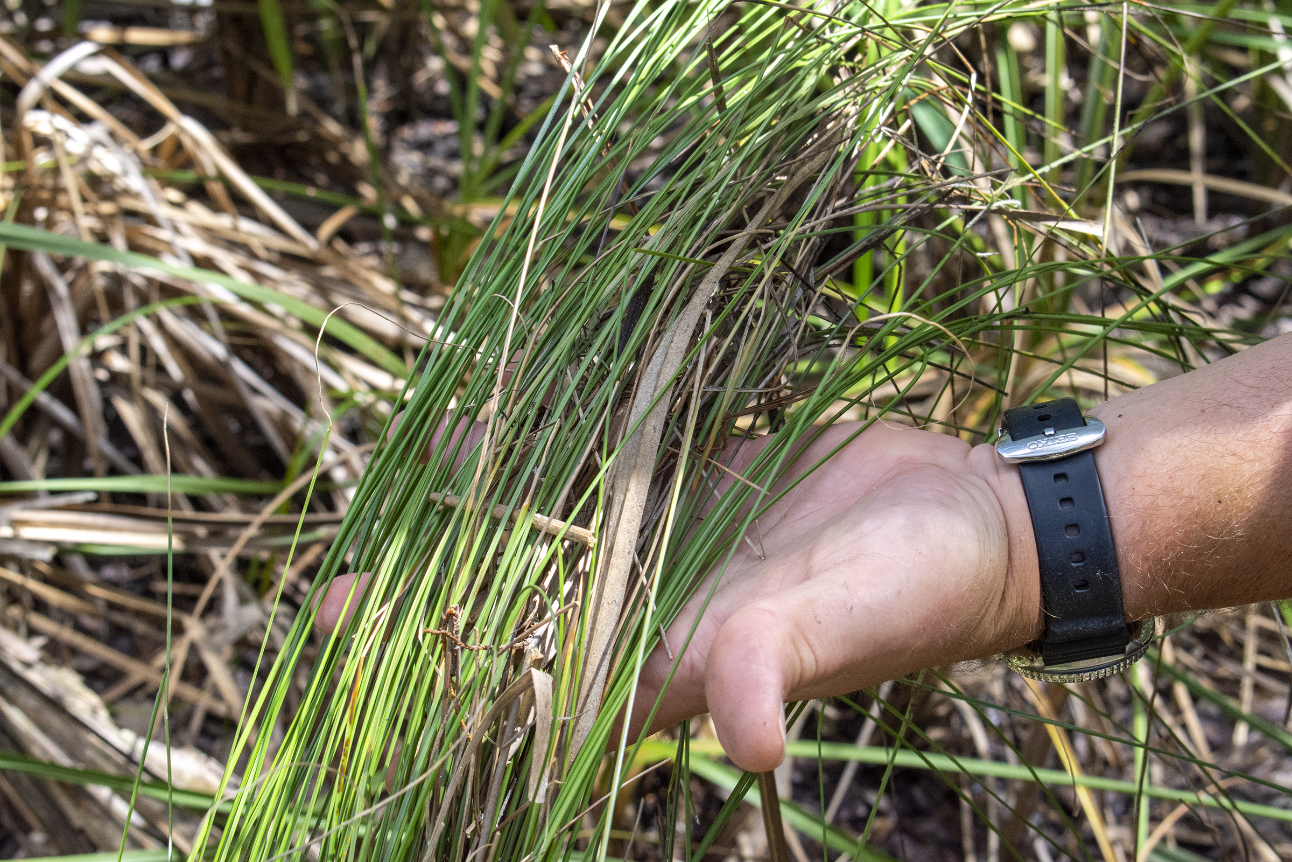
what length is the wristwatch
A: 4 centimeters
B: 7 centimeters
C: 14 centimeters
B: 7 centimeters

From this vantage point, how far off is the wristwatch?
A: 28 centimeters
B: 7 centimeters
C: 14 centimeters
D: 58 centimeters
A: 28 centimeters

